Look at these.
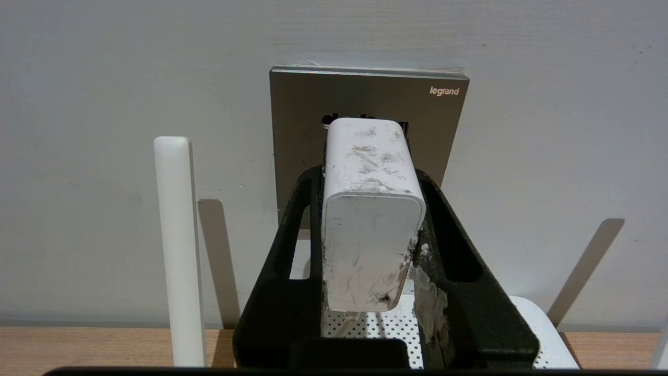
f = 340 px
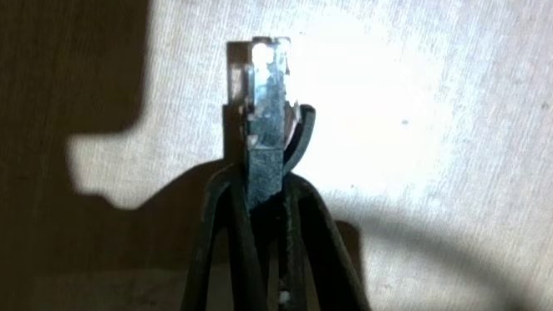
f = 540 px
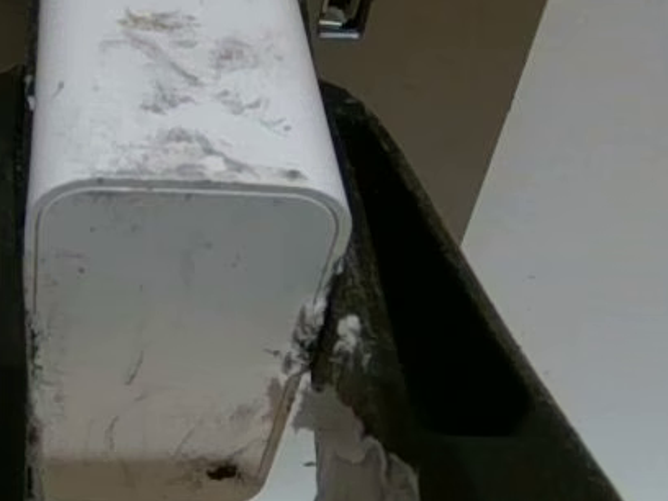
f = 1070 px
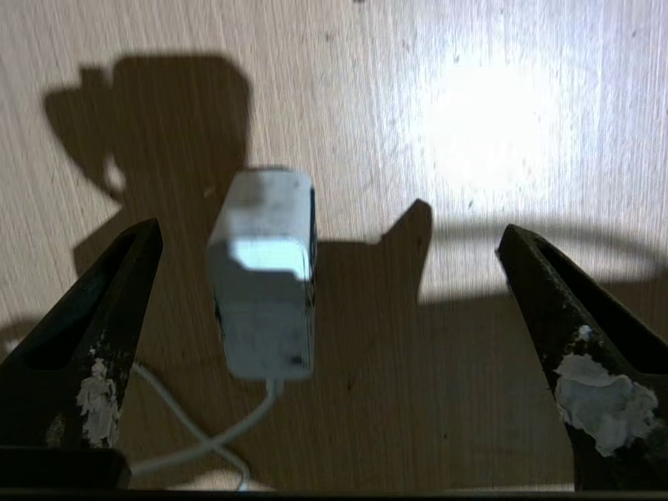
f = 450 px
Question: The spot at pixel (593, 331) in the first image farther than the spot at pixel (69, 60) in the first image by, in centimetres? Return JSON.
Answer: {"result_cm": 11.9}

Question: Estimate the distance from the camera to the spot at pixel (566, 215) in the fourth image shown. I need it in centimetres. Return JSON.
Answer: {"result_cm": 17.8}

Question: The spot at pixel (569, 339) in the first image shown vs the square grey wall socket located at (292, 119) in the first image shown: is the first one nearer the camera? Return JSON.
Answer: {"result": false}

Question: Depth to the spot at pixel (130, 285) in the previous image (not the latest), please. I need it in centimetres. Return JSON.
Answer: {"result_cm": 10.3}

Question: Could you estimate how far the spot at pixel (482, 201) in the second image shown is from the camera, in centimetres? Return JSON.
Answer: {"result_cm": 14.1}

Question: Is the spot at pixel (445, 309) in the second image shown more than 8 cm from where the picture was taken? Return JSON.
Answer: {"result": true}

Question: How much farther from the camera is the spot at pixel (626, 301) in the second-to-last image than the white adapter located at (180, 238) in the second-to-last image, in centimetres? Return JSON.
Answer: {"result_cm": 10.2}

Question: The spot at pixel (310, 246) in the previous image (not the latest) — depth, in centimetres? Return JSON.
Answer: {"result_cm": 10.4}

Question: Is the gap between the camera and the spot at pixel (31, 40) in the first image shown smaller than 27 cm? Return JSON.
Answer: {"result": true}

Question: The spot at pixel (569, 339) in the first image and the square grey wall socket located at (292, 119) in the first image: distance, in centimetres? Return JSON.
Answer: {"result_cm": 26.5}

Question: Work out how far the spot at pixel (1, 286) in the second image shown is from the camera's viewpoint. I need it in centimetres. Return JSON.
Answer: {"result_cm": 12.6}

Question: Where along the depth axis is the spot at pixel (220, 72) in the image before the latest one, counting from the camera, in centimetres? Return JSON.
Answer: {"result_cm": 10.6}

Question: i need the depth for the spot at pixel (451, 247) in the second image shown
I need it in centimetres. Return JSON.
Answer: {"result_cm": 14.3}

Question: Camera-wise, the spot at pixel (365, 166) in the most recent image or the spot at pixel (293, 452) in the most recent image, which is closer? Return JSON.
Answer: {"result": "spot at pixel (365, 166) in the most recent image"}

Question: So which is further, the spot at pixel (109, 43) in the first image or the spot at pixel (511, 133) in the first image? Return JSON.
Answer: {"result": "spot at pixel (511, 133) in the first image"}

